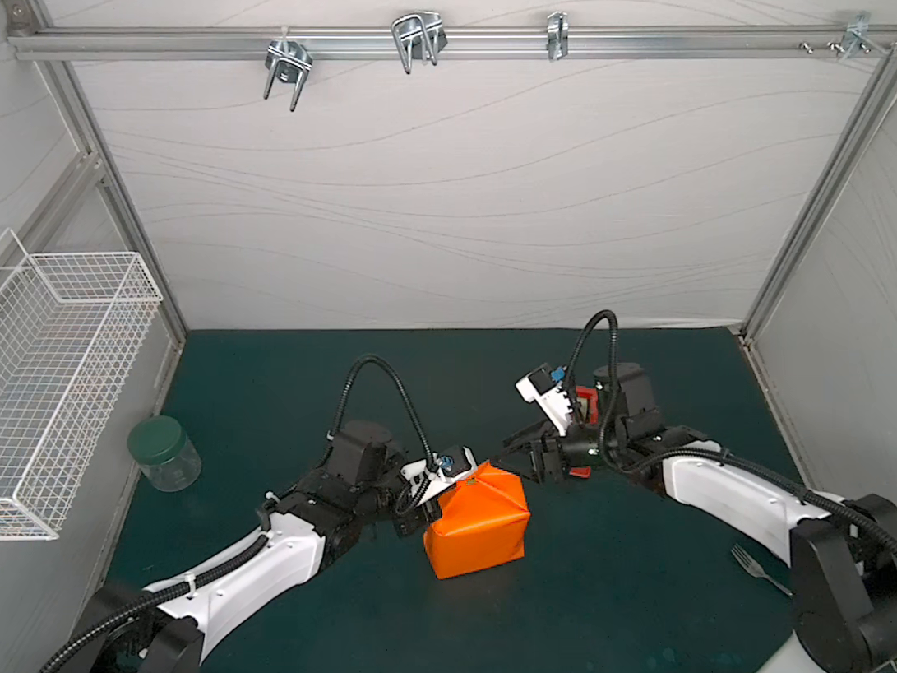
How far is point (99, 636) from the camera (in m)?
0.425
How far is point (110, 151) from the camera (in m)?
0.968
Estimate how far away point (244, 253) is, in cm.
112.0
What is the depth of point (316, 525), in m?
0.615
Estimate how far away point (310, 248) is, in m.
1.114
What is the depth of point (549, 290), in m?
1.209
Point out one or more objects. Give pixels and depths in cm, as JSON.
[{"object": "metal bracket with bolts", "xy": [858, 37], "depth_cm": 78.6}, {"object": "green lidded glass jar", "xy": [171, 461], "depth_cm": 94.0}, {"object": "aluminium crossbar rail", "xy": [895, 42], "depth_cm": 81.6}]
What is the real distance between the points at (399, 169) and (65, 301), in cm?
53.4
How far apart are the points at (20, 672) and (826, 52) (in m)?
1.357
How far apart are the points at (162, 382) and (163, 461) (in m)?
0.328
